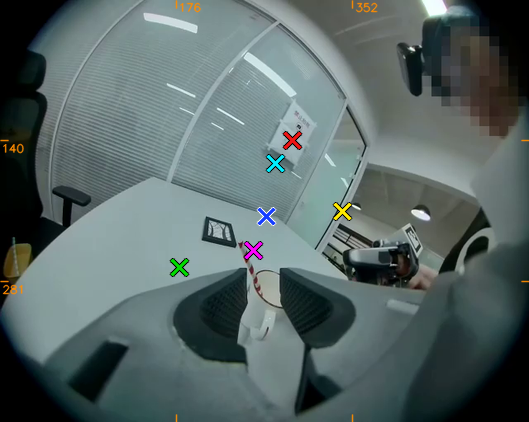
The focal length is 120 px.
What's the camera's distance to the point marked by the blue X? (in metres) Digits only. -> 1.009
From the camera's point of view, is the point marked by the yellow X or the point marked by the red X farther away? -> point marked by the yellow X
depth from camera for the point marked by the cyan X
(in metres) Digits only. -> 0.976
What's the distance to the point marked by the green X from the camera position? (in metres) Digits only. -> 0.222
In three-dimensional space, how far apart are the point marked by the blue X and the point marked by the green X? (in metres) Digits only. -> 0.813
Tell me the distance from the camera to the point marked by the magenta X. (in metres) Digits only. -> 0.438
